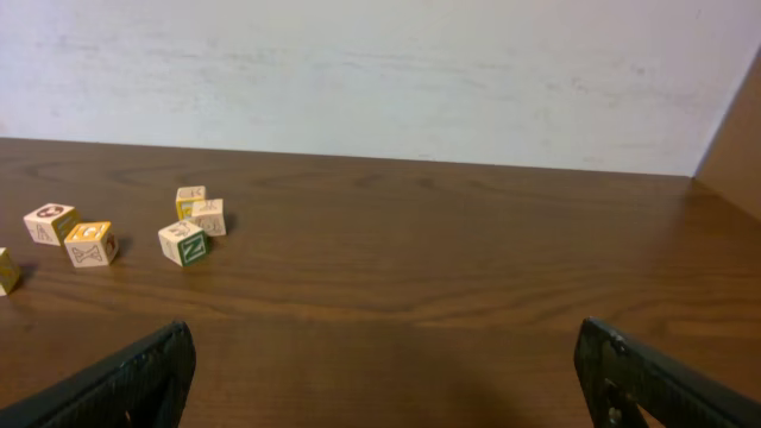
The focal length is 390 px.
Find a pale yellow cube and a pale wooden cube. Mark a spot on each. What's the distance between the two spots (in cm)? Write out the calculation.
Pale yellow cube: pixel (207, 214), depth ≈ 39.0 cm
Pale wooden cube: pixel (54, 219), depth ≈ 36.2 cm
Difference in the image plane ≈ 13.4 cm
Depth difference = 39.0 − 36.2 = 2.8 cm
Distance = √(difference in the image plane² + depth difference²) = √(13.4² + 2.8²) = 13.7 cm
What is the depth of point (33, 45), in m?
0.525
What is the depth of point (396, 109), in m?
0.574
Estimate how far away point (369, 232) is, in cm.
43.7
